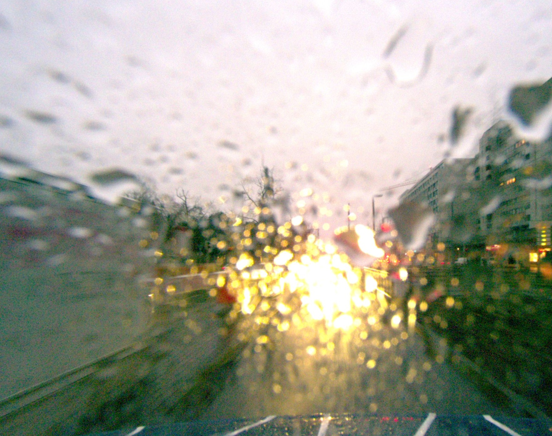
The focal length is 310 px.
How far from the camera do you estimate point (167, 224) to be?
5442 millimetres

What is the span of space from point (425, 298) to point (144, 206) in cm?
874

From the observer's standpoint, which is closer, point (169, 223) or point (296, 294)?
point (169, 223)

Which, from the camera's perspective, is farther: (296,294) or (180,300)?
(296,294)

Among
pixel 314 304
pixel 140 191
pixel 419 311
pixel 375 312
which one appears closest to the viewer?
pixel 140 191

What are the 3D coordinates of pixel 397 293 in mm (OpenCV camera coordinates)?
(4107, 2491, 9710)

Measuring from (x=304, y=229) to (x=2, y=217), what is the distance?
5167 cm

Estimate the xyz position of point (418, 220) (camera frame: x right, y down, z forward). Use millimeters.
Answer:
(35004, 534, 72083)

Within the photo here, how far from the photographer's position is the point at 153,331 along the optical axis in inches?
193

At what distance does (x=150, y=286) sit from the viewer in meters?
5.01

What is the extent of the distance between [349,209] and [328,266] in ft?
68.1

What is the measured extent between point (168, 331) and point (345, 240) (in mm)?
59504

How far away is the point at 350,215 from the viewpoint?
45.7 m

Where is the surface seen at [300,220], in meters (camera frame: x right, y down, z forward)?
(6.40, 0.87, 77.42)

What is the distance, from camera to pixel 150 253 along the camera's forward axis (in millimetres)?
5611

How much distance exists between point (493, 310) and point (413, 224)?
230ft

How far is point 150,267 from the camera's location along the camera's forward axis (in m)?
5.31

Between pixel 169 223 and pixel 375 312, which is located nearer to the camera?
pixel 169 223

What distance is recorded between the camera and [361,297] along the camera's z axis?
41.0 ft

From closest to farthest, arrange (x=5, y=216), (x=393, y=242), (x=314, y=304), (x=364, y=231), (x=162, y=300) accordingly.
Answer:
(x=162, y=300)
(x=314, y=304)
(x=364, y=231)
(x=5, y=216)
(x=393, y=242)

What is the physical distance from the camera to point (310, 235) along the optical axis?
255 ft

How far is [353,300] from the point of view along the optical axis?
11.6 meters

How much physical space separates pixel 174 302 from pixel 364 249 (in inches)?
712
